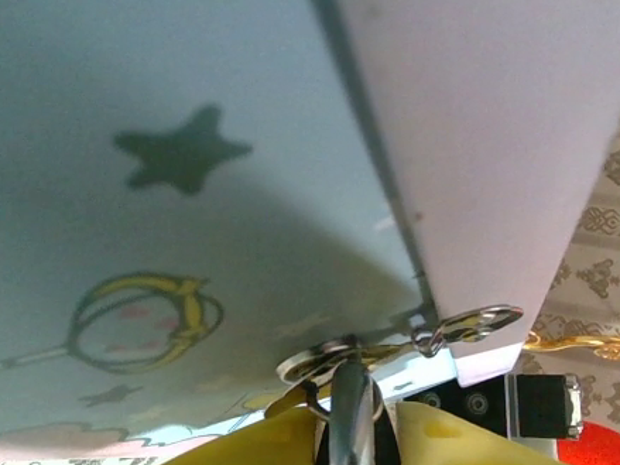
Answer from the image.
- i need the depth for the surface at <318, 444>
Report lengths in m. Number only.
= 0.08
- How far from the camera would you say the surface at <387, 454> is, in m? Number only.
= 0.07
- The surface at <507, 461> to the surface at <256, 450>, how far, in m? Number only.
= 0.03
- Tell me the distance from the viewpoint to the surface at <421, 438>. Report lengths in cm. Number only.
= 8
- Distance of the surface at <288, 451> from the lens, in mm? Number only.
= 75
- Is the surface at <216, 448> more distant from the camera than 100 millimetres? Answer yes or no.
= no
